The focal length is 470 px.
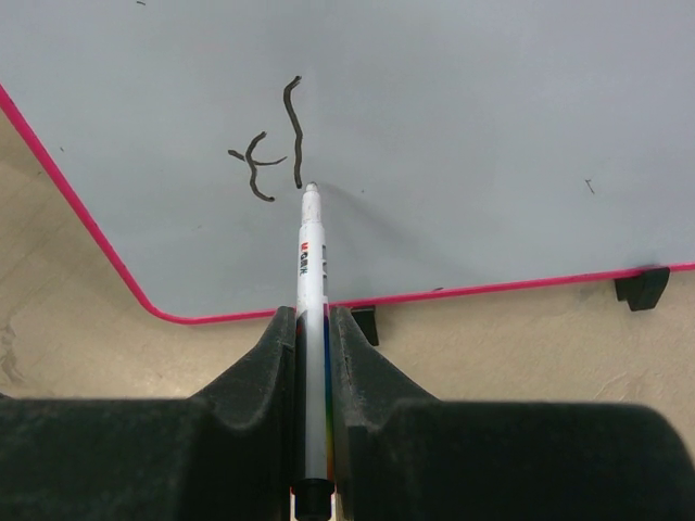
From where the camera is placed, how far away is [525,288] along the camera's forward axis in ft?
0.885

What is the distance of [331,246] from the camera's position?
0.785ft

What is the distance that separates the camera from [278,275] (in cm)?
25.1

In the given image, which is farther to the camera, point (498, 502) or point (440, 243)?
point (440, 243)

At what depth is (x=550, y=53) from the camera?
0.569ft

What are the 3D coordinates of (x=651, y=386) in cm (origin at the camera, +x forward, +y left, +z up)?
(28.5, -17.9, -7.5)

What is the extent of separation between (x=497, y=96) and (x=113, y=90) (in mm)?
146

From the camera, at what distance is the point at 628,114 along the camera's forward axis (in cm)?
19.4

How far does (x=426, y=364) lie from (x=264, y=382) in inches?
8.65

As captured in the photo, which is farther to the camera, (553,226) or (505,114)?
(553,226)

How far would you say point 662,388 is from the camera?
28.5cm

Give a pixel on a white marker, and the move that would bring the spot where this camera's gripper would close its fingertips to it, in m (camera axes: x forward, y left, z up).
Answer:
(311,250), offset (0.018, 0.002, 0.021)

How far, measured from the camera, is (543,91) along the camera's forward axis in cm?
18.4

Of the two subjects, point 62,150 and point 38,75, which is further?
point 62,150

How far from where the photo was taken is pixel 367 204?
22.1cm

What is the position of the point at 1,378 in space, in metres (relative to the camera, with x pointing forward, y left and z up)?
(0.300, 0.233, -0.079)

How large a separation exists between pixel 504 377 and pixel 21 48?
28.6 centimetres

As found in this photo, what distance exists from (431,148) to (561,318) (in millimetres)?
155
